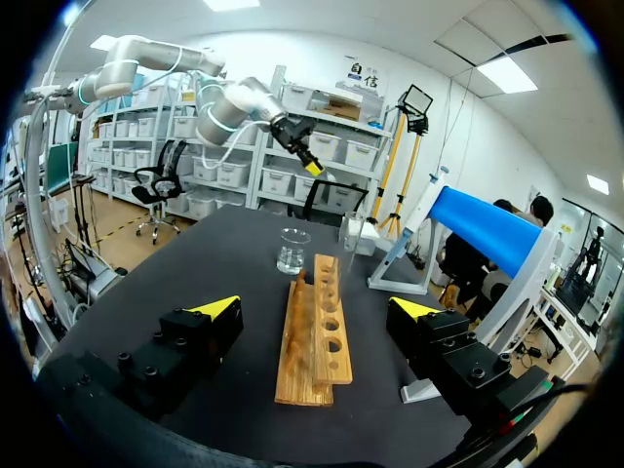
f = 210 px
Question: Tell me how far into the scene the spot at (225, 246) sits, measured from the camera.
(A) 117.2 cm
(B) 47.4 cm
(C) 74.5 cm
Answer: B

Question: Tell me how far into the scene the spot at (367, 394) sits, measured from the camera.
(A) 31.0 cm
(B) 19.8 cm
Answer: B

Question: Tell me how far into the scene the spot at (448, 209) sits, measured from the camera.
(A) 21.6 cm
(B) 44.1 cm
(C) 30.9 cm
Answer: C

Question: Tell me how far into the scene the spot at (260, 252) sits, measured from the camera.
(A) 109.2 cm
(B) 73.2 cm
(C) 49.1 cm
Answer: C

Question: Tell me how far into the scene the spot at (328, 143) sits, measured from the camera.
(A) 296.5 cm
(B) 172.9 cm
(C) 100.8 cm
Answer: B

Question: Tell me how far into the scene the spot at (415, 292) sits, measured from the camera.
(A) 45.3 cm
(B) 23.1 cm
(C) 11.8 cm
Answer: A

